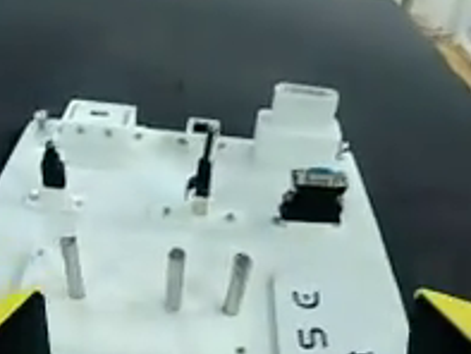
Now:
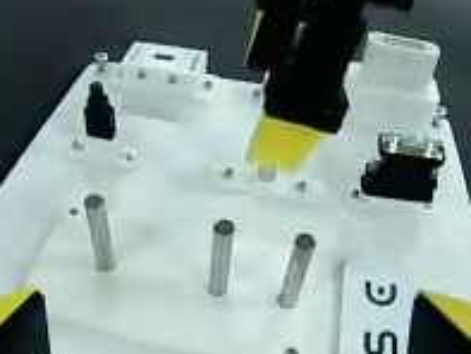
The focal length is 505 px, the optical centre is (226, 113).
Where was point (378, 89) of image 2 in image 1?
[287, 131]
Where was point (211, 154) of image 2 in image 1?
[150, 196]
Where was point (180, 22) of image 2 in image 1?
[108, 80]
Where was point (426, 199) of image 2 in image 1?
[335, 221]
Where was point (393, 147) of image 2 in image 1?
[303, 179]
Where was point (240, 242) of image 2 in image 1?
[188, 266]
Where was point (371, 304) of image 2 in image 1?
[299, 308]
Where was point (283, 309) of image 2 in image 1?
[228, 317]
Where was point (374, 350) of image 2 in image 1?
[307, 343]
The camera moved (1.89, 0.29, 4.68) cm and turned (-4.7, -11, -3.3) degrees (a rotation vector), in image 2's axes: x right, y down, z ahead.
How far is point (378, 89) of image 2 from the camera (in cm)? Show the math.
Match in image 1: (287, 131)
Lens distortion: too large to triangulate
Depth by eye ≈ 30.1 cm
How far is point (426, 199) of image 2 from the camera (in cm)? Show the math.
Match in image 1: (335, 221)
Lens distortion: too large to triangulate
Depth by eye ≈ 24.9 cm
